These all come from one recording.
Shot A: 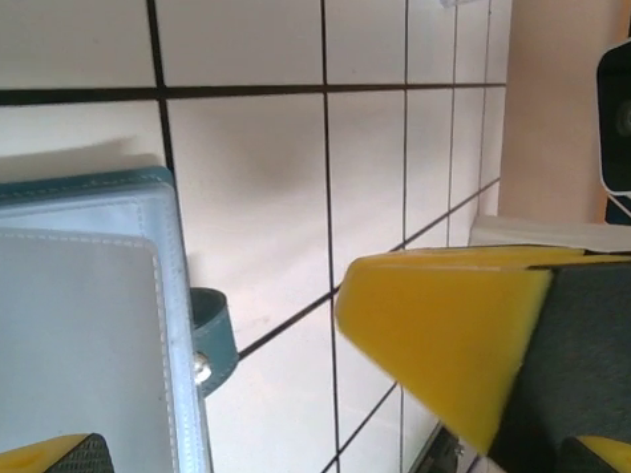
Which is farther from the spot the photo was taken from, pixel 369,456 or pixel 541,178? Pixel 541,178 lies farther out.
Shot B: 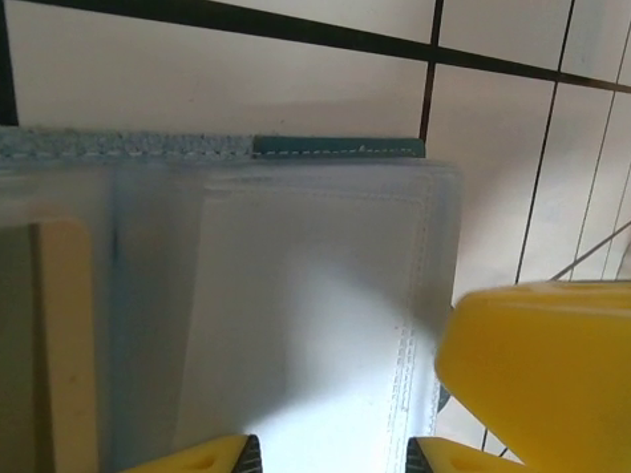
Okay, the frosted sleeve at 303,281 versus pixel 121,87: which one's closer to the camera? Pixel 121,87.
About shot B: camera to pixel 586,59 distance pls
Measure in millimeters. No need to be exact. Roughly 227 mm from the viewpoint.
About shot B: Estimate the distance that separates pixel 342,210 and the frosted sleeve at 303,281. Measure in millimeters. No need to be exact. roughly 15 mm
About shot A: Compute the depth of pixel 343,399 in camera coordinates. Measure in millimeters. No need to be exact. Somewhere near 295 mm.
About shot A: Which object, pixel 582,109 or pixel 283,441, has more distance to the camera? Probably pixel 582,109.
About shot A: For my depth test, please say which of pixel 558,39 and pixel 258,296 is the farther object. Pixel 558,39, I'd say.
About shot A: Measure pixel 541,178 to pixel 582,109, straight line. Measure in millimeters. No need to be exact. Roughly 88 mm in a straight line.
